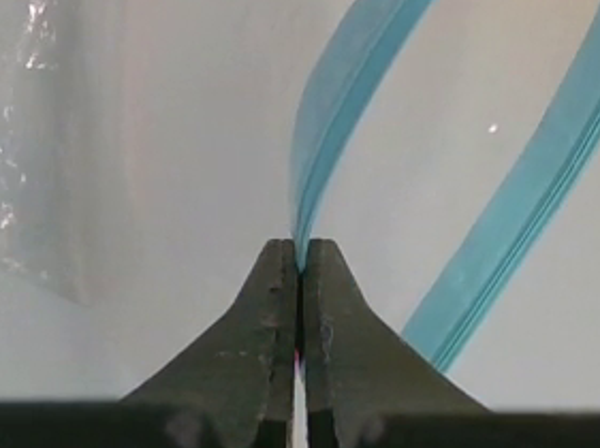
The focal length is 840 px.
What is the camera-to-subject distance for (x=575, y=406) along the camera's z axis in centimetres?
27.8

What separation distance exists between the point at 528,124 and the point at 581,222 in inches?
1.46

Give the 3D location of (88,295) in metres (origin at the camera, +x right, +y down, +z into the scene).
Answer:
(-0.063, 0.020, 0.252)

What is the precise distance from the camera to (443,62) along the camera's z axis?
0.874 ft

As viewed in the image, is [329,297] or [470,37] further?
[470,37]

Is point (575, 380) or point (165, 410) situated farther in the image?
point (575, 380)

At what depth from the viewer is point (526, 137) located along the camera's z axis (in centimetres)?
27.1

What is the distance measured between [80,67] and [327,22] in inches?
3.04

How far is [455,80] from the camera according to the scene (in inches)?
10.52

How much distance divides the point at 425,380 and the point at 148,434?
0.057 meters

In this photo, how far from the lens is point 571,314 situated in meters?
0.276

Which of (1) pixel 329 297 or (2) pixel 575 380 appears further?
(2) pixel 575 380

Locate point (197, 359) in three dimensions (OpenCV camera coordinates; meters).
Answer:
(-0.011, 0.015, 0.094)

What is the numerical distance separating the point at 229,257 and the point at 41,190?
0.059m

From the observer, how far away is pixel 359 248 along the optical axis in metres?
0.265

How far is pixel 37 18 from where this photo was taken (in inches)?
9.70

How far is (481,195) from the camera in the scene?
27.0 centimetres

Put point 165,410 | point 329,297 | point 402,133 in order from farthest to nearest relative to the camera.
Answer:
point 402,133, point 329,297, point 165,410

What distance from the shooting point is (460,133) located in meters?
0.268

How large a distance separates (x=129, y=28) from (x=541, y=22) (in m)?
0.133

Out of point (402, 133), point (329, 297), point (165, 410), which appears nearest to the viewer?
point (165, 410)

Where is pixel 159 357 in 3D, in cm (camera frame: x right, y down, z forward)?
(-4.2, 3.9, 25.6)

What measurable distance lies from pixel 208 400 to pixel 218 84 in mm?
185
